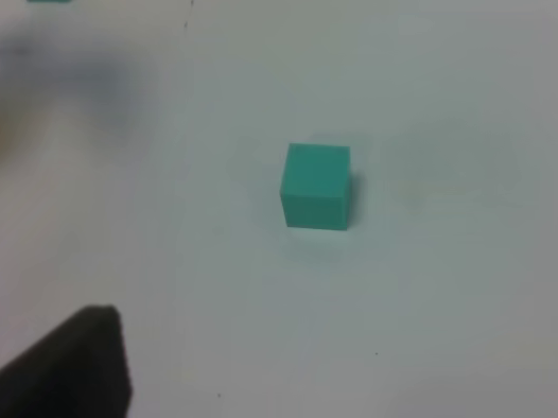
The lateral shift required before the jaws line up with the teal cube seen at (316,174) is 0.4 centimeters left.
